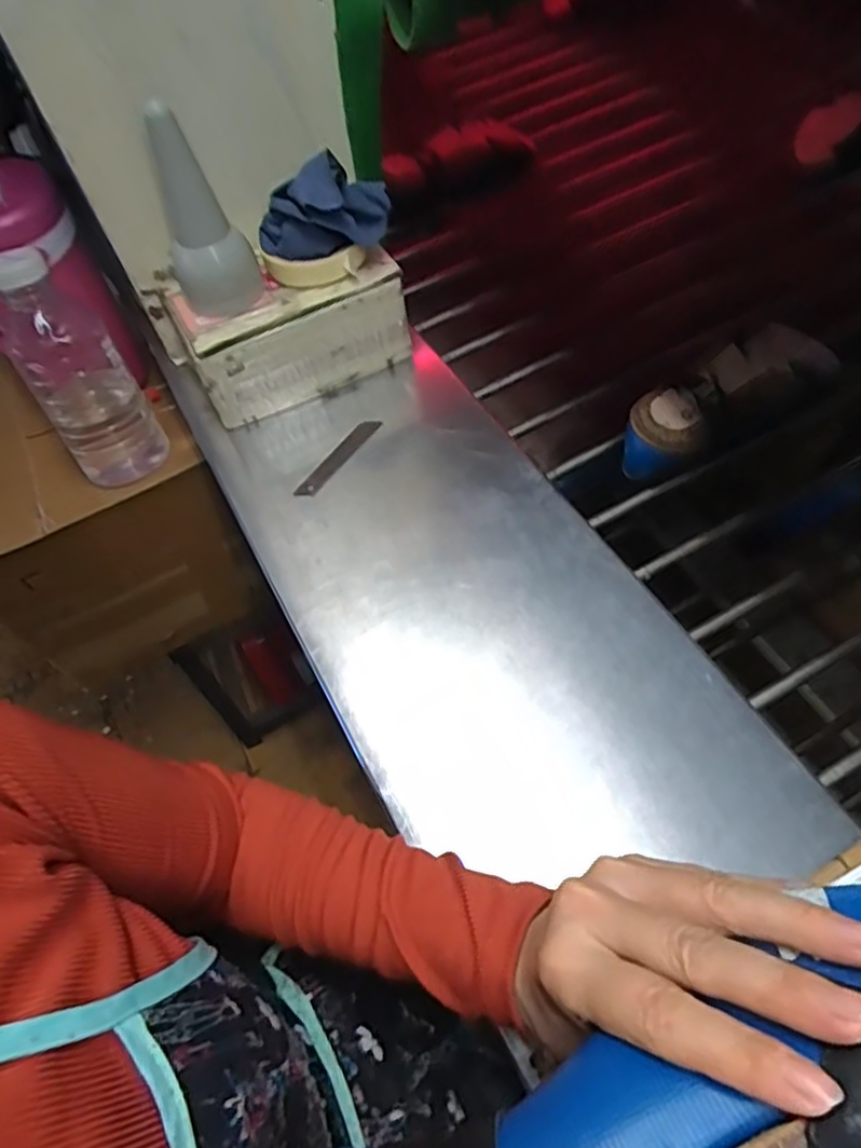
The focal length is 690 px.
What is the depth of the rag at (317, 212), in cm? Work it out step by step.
Edges: (267, 208), (391, 208)
Actual span ≈ 10.2 cm
Span in pixels = 391 − 267 = 124 px
Distance from the camera = focal length × actual span / span in pixels = 690 × 10.2 / 124 = 56.8 cm
